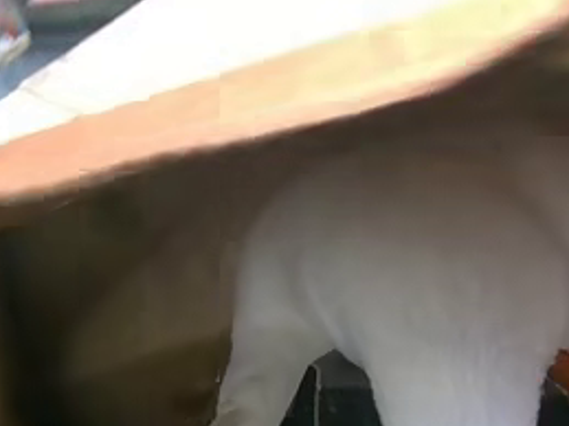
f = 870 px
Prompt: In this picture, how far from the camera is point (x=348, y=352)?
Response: about 3.0 inches

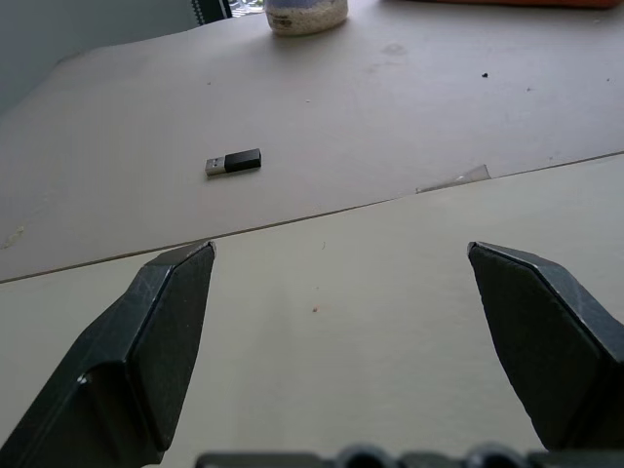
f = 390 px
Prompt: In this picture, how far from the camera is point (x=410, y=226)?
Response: about 6.7 inches

